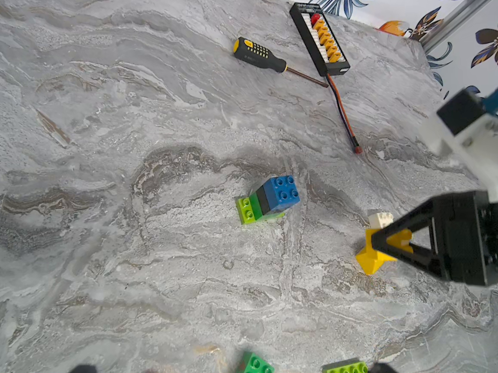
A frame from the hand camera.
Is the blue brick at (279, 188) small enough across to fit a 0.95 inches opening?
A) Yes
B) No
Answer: B) No
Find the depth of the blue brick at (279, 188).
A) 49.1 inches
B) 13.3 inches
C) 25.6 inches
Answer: B) 13.3 inches
